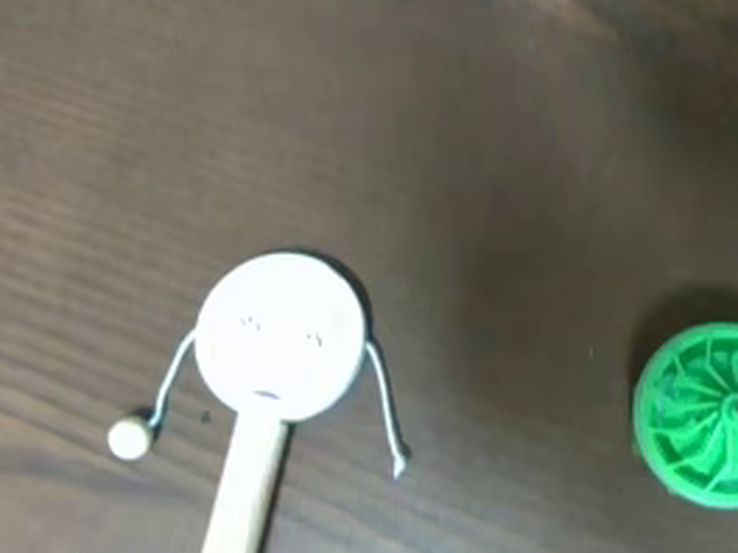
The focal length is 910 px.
**Question:** Check whether the point at <60, 68> lies at a greater depth than the point at <392, 492>.
[A] Yes [B] No
**Answer:** [A] Yes

**Question:** How much distance separates the camera from the point at <174, 414>?
[A] 29.0 cm [B] 52.2 cm
**Answer:** [A] 29.0 cm

**Question:** Find the depth of the point at <677, 34>.
[A] 29.2 cm [B] 16.2 cm [C] 94.6 cm [D] 52.6 cm
**Answer:** [A] 29.2 cm

**Question:** Tell me the distance from the viewpoint to the point at <560, 509>.
[A] 26.5 cm [B] 8.2 cm [C] 14.7 cm
**Answer:** [A] 26.5 cm

**Question:** Find the depth of the point at <387, 428>.
[A] 43.7 cm [B] 27.8 cm
**Answer:** [B] 27.8 cm

**Question:** Find the distance between the point at <560, 509> and the point at <677, 34>.
[A] 38.1 cm [B] 16.0 cm [C] 24.7 cm
**Answer:** [B] 16.0 cm

